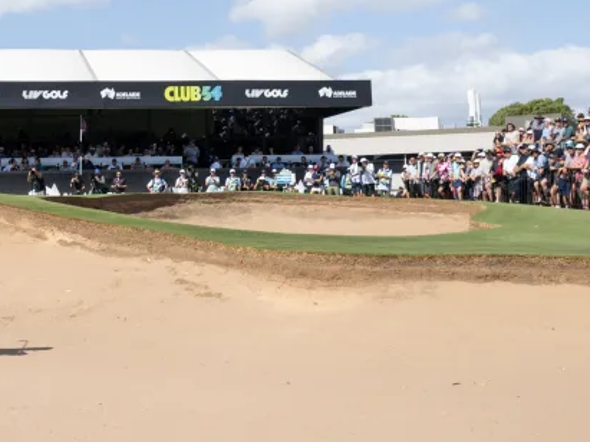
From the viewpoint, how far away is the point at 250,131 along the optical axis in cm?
4719

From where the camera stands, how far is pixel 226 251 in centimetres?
1225

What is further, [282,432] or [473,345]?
[473,345]

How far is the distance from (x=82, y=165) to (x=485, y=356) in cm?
3359

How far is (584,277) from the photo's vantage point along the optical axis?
1105 cm

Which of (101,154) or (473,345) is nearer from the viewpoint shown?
(473,345)

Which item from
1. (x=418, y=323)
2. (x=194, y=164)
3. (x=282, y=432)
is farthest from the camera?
(x=194, y=164)

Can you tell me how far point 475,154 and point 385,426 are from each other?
78.0 ft

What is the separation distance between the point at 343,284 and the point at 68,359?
3.40 meters

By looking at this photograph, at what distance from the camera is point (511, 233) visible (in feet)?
49.5

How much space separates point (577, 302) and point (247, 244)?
3.99 metres

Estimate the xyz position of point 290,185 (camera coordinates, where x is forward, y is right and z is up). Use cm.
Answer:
(3933, -19, 142)

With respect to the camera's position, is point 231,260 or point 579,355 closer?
point 579,355

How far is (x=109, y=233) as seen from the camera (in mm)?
13222

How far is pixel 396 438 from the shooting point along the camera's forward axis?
723 cm

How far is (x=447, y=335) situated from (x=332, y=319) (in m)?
1.33

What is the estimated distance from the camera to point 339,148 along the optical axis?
73079 mm

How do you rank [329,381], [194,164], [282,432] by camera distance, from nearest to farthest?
[282,432], [329,381], [194,164]

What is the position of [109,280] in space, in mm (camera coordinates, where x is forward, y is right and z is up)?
(12314, -2373, -768)

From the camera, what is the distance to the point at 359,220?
21826mm

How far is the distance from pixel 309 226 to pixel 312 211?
0.43 metres

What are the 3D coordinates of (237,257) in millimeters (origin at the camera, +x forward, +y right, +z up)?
(12127, -720, -457)

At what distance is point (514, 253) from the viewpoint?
11484 millimetres
